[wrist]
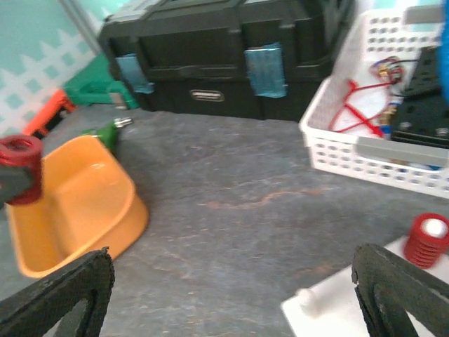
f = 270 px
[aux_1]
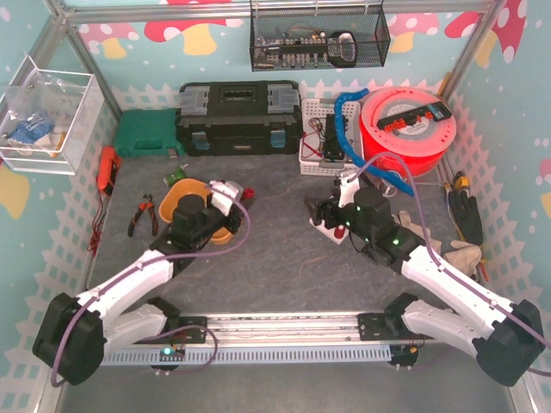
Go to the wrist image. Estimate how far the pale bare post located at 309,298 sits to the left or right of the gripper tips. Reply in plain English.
Taken left-right from the claw, the pale bare post located at 309,298 is located 6 centimeters right.
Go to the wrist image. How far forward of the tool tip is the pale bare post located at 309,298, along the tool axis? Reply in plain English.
Looking down the gripper's axis, the fingertips are behind the pale bare post located at 309,298 by 7 centimeters.
